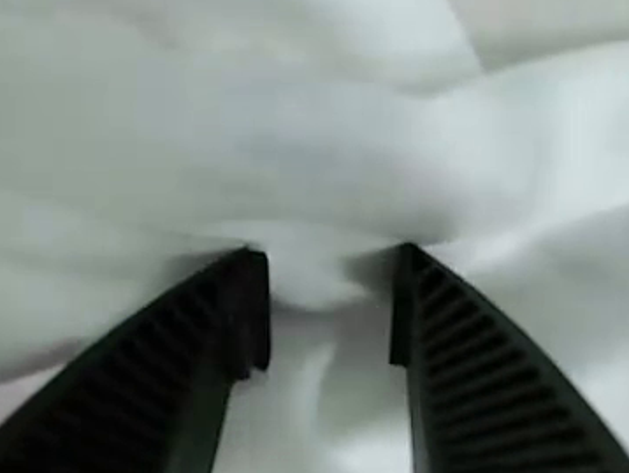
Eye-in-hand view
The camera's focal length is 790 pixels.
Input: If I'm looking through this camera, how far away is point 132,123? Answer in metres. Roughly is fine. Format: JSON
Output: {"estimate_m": 0.12}
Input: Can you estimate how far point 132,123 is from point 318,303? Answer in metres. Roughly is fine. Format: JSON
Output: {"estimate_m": 0.04}
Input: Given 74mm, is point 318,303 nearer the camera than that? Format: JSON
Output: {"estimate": false}
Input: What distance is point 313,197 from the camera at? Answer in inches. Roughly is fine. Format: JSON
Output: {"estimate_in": 5}
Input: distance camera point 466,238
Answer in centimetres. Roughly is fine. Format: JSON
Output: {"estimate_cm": 13}
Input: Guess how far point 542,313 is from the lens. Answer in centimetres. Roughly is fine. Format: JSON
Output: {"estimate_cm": 14}
